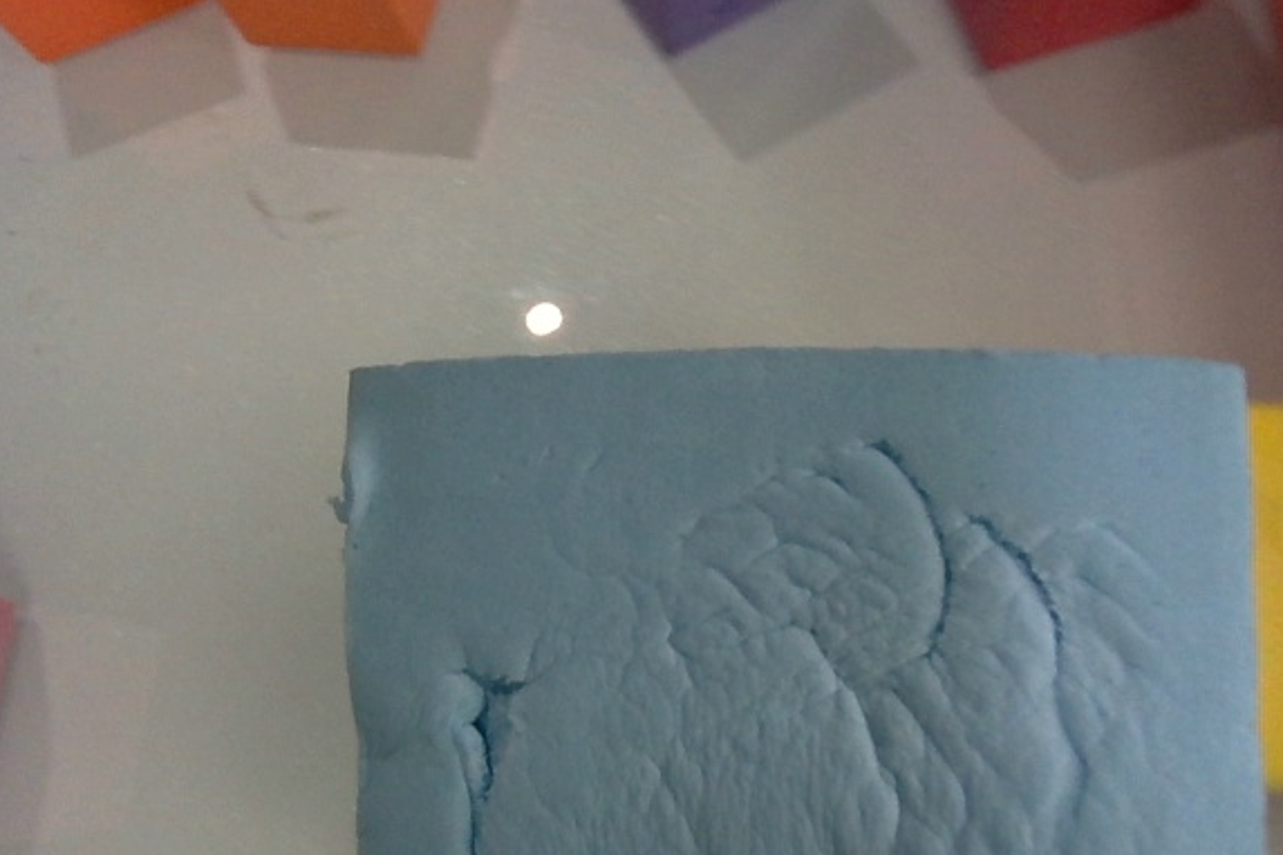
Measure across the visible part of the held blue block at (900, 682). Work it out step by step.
Real size ≈ 6.0 cm
Edges: (350, 682), (1255, 682)
Apparent size = 1255 − 350 = 905 px
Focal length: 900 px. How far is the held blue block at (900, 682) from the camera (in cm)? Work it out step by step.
Depth = focal length × real size / apparent size = 900 × 6.0 / 905 = 6.0 cm
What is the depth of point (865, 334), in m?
0.23
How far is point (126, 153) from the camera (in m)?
0.28
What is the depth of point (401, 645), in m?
0.06
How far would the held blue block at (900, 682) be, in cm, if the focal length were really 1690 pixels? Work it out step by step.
Depth = focal length × real size / apparent size = 1690 × 6.0 / 905 = 11.2 cm
